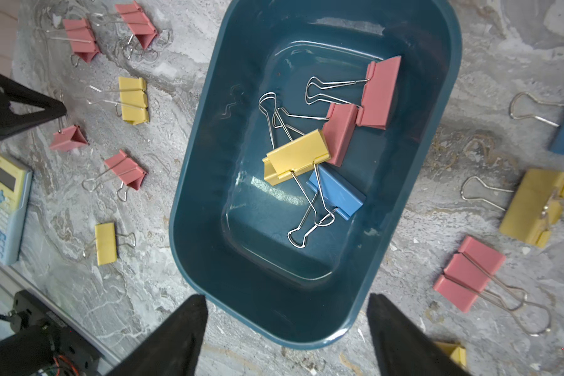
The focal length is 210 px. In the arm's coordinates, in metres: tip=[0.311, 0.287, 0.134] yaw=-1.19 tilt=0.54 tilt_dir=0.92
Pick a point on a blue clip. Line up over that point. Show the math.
Blue clip: at (343, 196)
Going straight down, the gripper lands at: (324, 240)
Offset right in the picture: about 0.018 m
Offset up in the picture: about 0.041 m
Picture right, in the arm's axes = (cos(yaw), sin(yaw)) = (cos(-1.19), sin(-1.19)) = (0.372, -0.928)
Picture up, in the arm's axes = (-sin(yaw), cos(yaw)) = (0.928, 0.372)
Move = offset right * picture right + offset up * picture up = 0.018 * (0.372, -0.928) + 0.041 * (0.928, 0.372) = (0.045, -0.001) m
New position = tip + move = (0.311, 0.287) + (0.045, -0.001) = (0.356, 0.286) m
Distance to move = sqrt(0.045^2 + (-0.001)^2) = 0.045 m
Lined up before the move (within 0.02 m)? 0.045 >= 0.02, so no
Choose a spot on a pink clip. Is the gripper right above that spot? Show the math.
Pink clip: at (379, 88)
Going straight down, the gripper lands at: (324, 240)
Offset right in the picture: about 0.046 m
Offset up in the picture: about 0.127 m
Picture right, in the arm's axes = (cos(yaw), sin(yaw)) = (cos(-1.19), sin(-1.19)) = (0.372, -0.928)
Picture up, in the arm's axes = (-sin(yaw), cos(yaw)) = (0.928, 0.372)
Move = offset right * picture right + offset up * picture up = 0.046 * (0.372, -0.928) + 0.127 * (0.928, 0.372) = (0.135, 0.005) m
New position = tip + move = (0.311, 0.287) + (0.135, 0.005) = (0.446, 0.292) m
Distance to move = sqrt(0.135^2 + 0.005^2) = 0.135 m
Lined up (within 0.02 m)? 0.135 >= 0.02, so no
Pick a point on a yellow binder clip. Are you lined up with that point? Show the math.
Yellow binder clip: at (533, 212)
Going straight down, the gripper lands at: (324, 240)
Offset right in the picture: about 0.151 m
Offset up in the picture: about 0.034 m
Picture right, in the arm's axes = (cos(yaw), sin(yaw)) = (cos(-1.19), sin(-1.19)) = (0.372, -0.928)
Picture up, in the arm's axes = (-sin(yaw), cos(yaw)) = (0.928, 0.372)
Move = offset right * picture right + offset up * picture up = 0.151 * (0.372, -0.928) + 0.034 * (0.928, 0.372) = (0.088, -0.127) m
New position = tip + move = (0.311, 0.287) + (0.088, -0.127) = (0.399, 0.160) m
Distance to move = sqrt(0.088^2 + (-0.127)^2) = 0.155 m
Lined up (within 0.02 m)? 0.155 >= 0.02, so no
